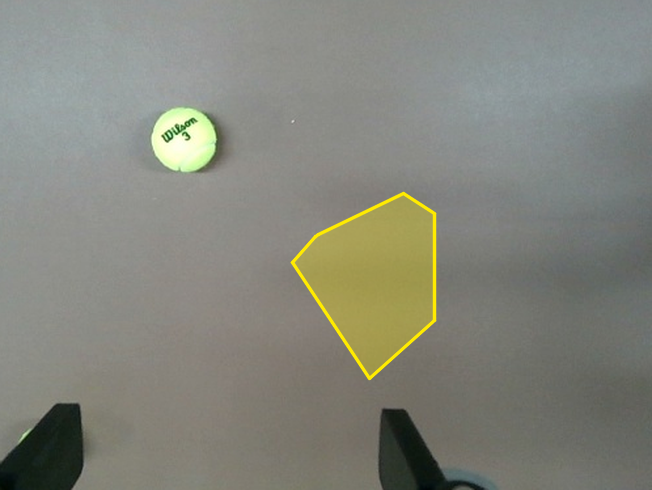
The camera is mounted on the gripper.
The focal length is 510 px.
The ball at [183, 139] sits 52.4 centimetres from the camera.
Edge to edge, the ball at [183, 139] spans 7.0 centimetres.
